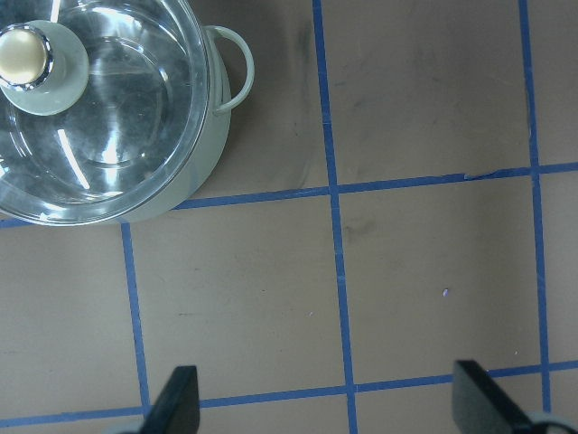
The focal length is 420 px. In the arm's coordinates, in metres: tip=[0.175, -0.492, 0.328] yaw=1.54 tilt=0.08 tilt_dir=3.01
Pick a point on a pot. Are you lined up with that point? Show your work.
Pot: pixel (205, 154)
Going straight down, the gripper lands at: (300, 264)
Offset right in the image: about -0.089 m
Offset up in the image: about 0.115 m
Image right, in the arm's axes = (cos(yaw), sin(yaw)) = (cos(1.54), sin(1.54)) = (0.031, 1.000)
Image up, in the arm's axes = (-sin(yaw), cos(yaw)) = (-1.000, 0.031)
Move = offset right * image right + offset up * image up = -0.089 * (0.031, 1.000) + 0.115 * (-1.000, 0.031) = (-0.118, -0.085) m
Target = tip + move = (0.175, -0.492) + (-0.118, -0.085) = (0.057, -0.577) m
Distance to move = sqrt((-0.118)^2 + (-0.085)^2) = 0.145 m
Lined up (within 0.02 m)? 0.145 >= 0.02, so no
